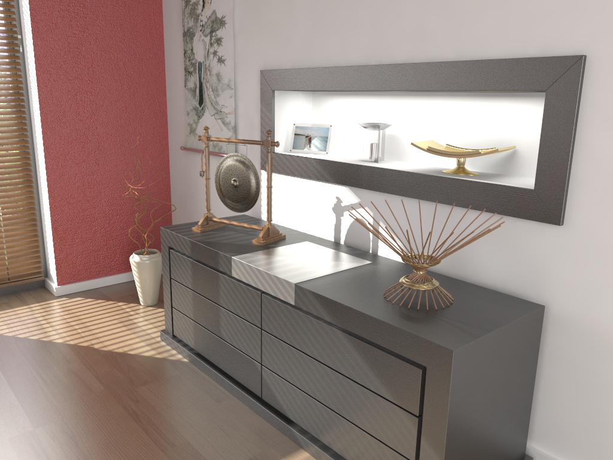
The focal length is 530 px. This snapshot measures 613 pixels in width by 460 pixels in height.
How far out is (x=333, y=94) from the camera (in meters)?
2.72

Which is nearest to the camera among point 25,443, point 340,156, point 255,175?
point 25,443

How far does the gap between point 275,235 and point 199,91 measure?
1.27m

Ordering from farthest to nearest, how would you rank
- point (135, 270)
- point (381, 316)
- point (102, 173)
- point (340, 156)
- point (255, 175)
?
point (102, 173) → point (135, 270) → point (340, 156) → point (255, 175) → point (381, 316)

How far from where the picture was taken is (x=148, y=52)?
3.43m

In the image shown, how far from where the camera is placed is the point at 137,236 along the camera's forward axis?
11.9 ft

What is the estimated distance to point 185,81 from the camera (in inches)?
130

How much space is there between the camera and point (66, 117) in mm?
3181

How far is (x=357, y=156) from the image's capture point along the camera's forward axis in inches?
104

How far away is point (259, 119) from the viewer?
2.81 metres

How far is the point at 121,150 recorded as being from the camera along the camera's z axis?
11.3 ft

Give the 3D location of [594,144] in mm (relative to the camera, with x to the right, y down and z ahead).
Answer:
(850, -254, 1569)

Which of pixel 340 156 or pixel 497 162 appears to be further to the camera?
pixel 340 156

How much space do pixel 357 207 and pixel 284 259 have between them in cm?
45

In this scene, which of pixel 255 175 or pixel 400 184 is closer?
pixel 400 184

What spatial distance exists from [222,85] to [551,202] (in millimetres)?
1955

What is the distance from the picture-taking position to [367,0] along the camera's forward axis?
2.14 m

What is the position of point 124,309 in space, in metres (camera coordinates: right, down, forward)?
(-1.08, 0.47, 3.14)

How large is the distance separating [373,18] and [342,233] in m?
0.93

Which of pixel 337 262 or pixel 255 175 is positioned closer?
pixel 337 262

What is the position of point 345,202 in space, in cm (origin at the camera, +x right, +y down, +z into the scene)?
(18, -13, 241)

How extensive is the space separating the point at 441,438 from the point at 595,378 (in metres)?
0.59

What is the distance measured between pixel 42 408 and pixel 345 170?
1597 millimetres
